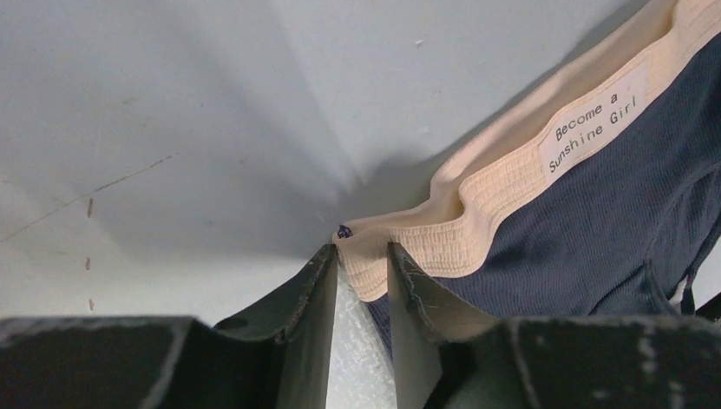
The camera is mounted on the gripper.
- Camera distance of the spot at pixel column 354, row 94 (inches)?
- 5.2 inches
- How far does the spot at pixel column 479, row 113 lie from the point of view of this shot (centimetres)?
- 15.7 centimetres
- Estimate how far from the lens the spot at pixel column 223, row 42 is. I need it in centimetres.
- 11.1 centimetres
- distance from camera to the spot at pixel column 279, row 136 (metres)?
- 0.129 metres
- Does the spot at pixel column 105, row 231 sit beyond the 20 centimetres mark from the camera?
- no
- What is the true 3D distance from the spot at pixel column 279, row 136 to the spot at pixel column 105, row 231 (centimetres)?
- 6.3 centimetres
